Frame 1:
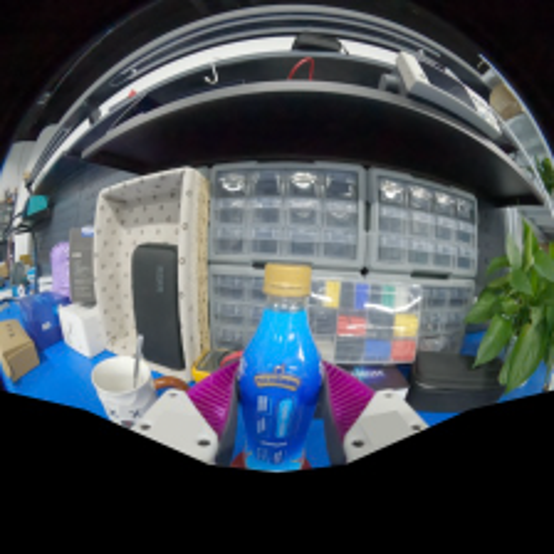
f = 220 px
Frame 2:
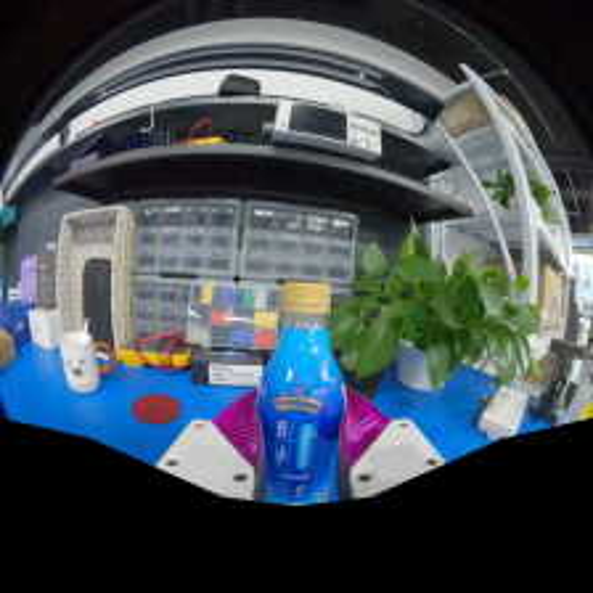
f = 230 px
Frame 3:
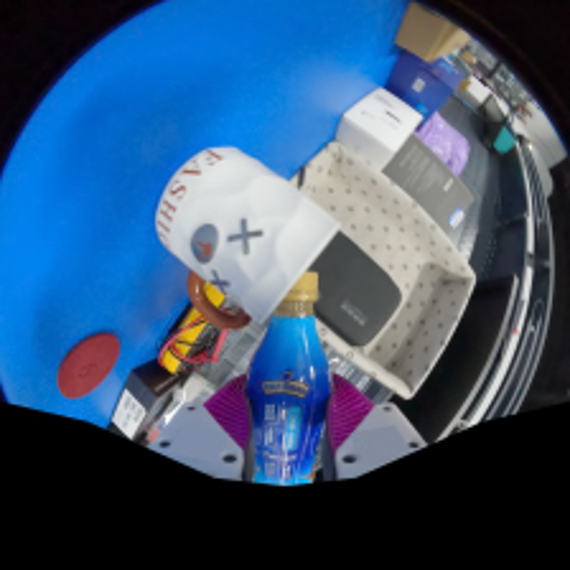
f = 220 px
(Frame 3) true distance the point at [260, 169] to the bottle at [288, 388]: 11.9cm.
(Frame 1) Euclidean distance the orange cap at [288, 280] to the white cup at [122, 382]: 26.4cm.
